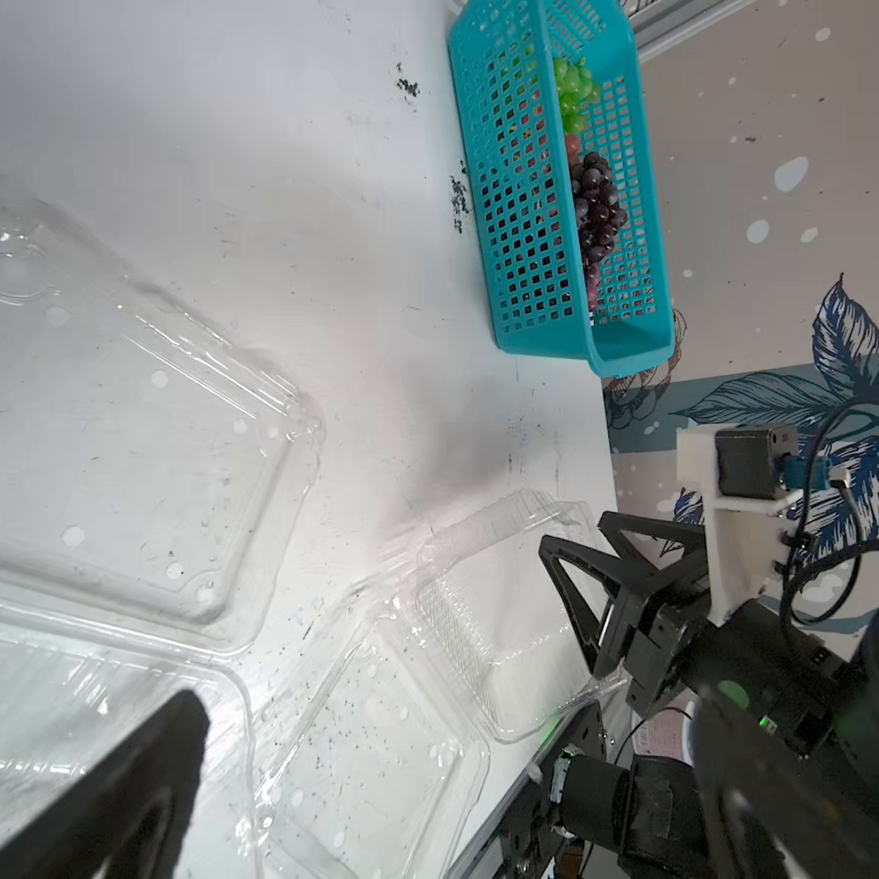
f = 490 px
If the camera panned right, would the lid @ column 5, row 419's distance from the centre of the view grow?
Yes
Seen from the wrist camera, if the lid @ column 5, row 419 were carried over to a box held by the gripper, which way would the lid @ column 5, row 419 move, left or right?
Right
